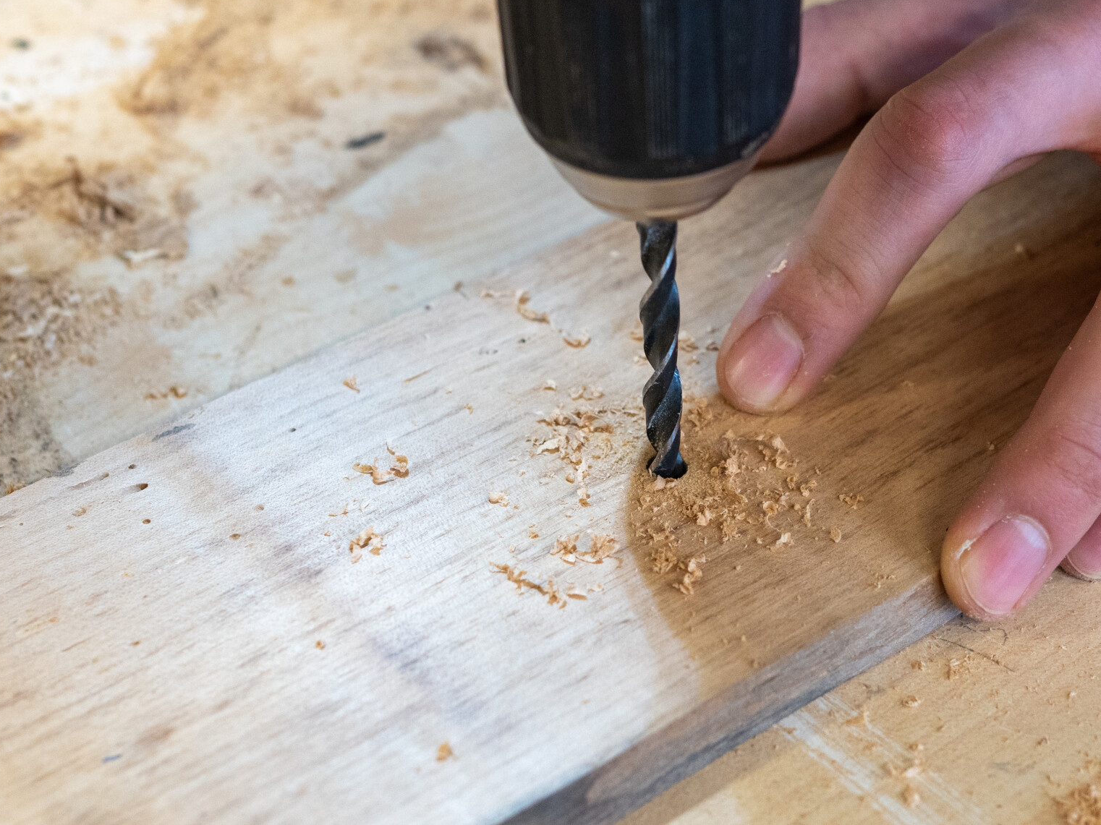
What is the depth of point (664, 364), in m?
0.52
